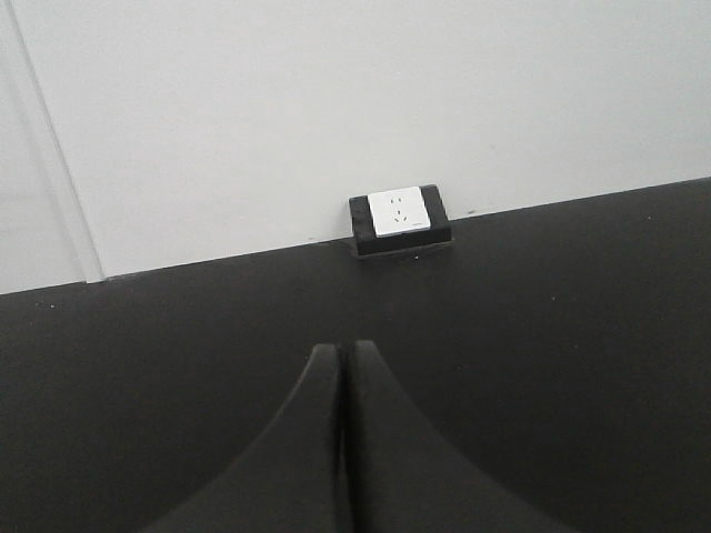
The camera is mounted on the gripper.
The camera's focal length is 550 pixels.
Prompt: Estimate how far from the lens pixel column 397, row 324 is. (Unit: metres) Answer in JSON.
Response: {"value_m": 0.626}

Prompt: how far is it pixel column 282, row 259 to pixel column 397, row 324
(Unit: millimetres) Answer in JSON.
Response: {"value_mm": 292}

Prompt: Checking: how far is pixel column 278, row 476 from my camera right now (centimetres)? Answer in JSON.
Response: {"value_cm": 6.8}

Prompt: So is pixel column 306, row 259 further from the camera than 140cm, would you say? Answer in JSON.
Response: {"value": false}

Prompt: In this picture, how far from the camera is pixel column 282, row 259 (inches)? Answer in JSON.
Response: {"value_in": 33.9}

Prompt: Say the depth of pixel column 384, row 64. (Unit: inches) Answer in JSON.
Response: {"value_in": 32.1}

